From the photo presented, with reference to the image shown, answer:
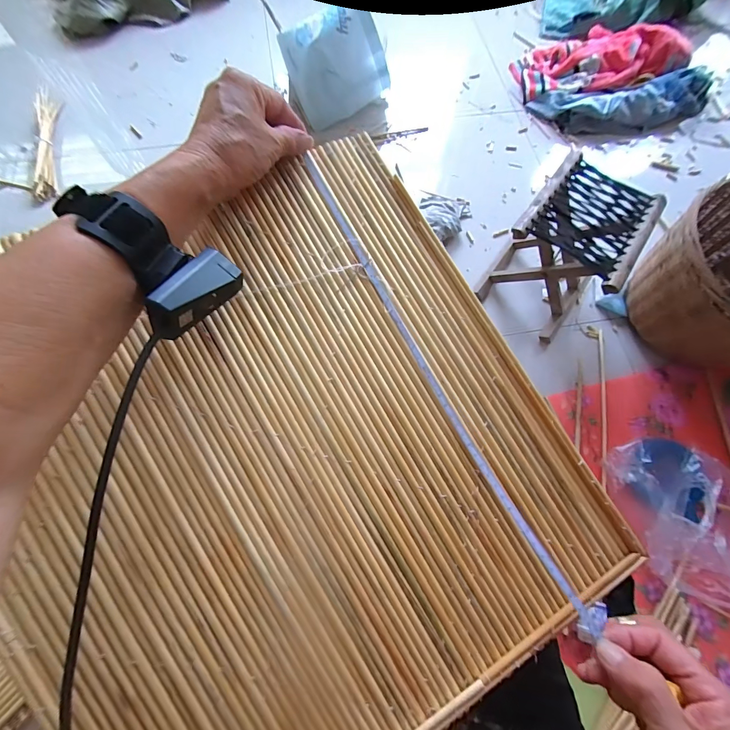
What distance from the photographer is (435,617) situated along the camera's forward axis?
0.278 meters

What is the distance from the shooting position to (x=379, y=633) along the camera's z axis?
0.272 metres

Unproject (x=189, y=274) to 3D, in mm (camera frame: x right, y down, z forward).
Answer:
(-119, -61, 231)

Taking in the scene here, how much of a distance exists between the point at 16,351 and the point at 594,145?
4.666ft

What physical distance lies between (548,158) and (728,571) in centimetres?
111.3

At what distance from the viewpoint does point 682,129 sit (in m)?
1.040

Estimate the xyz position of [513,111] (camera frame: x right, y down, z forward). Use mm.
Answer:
(471, -805, 1081)

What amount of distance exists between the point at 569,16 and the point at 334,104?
91.7cm

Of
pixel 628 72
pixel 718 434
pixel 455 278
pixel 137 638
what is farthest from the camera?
pixel 628 72

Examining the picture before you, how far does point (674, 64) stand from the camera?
1026mm

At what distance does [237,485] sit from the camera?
0.274m

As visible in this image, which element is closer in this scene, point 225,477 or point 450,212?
point 225,477

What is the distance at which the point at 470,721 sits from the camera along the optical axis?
0.296 m

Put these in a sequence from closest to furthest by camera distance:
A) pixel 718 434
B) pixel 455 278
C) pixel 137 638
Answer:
1. pixel 137 638
2. pixel 455 278
3. pixel 718 434

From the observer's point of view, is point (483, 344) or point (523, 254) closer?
point (483, 344)

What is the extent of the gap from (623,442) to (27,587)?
3.145 ft

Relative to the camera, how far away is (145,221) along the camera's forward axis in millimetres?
211

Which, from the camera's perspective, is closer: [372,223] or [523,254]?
[372,223]

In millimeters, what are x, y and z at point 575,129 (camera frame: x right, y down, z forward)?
(649, -725, 1052)

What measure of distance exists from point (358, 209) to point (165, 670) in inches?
16.16

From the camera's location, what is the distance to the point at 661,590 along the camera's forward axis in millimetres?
673

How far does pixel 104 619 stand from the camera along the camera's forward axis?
24.1 centimetres

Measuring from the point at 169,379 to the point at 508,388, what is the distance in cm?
29.8
